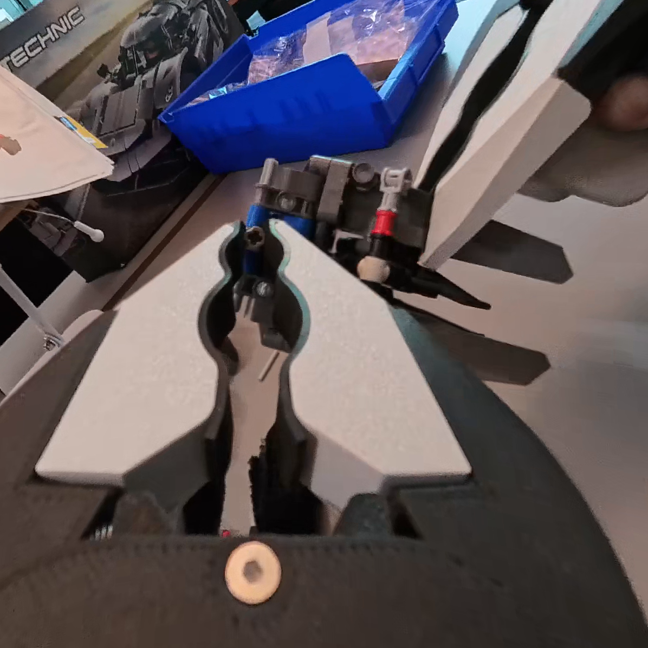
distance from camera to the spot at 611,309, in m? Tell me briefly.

Maybe 0.238 m.

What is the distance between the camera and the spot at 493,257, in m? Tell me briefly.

Depth: 0.166 m.

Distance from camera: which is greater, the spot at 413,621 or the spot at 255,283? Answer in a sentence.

The spot at 255,283 is the more distant one.

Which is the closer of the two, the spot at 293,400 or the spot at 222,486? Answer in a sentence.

The spot at 293,400 is closer to the camera.

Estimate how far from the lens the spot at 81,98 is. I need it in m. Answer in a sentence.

It's 0.428 m away.

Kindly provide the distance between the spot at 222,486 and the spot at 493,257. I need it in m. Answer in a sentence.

I get 0.192 m.

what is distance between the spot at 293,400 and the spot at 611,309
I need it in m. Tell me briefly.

Roughly 0.217 m.

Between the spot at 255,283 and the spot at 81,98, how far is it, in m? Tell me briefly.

Around 0.447 m.

